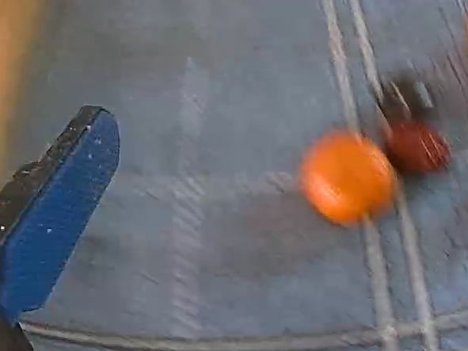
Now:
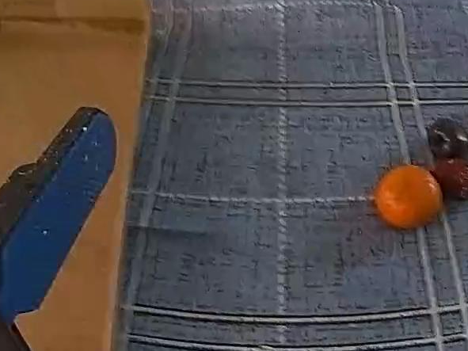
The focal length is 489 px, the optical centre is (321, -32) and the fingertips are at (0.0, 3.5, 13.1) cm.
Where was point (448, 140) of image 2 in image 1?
[406, 102]
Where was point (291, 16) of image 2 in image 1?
out of view
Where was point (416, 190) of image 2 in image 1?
[359, 173]
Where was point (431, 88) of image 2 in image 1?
[387, 30]
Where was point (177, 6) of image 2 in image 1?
out of view
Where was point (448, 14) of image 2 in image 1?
out of view
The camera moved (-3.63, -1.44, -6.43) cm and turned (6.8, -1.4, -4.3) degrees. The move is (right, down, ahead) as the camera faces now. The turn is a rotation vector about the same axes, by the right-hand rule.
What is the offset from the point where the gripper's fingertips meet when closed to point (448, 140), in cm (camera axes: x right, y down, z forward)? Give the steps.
Match in image 1: (406, 102)
Lens distortion: too large to triangulate
Depth ≈ 25.7 cm
Right of the camera ≈ 7.2 cm
Down from the camera ≈ 9.7 cm
Offset = (right, down, depth) - fingertips = (7.2, 9.7, 25.7) - (0.0, 3.5, 13.1) = (7.2, 6.2, 12.6) cm
Is that point where the fingertips would close? no
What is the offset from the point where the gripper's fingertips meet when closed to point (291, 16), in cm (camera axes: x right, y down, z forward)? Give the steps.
Match in image 1: out of view, so can't triangulate
Depth ≈ 35.0 cm
Right of the camera = (x - centre x) * depth / focal length = (291 - 321) * 35.0 / 489 = -2.1 cm
Down from the camera = (y - centre y) * depth / focal length = (16 - (-32)) * 35.0 / 489 = 3.4 cm
Offset = (right, down, depth) - fingertips = (-2.1, 3.4, 35.0) - (0.0, 3.5, 13.1) = (-2.1, -0.1, 21.9) cm
Is that point where the fingertips would close? no
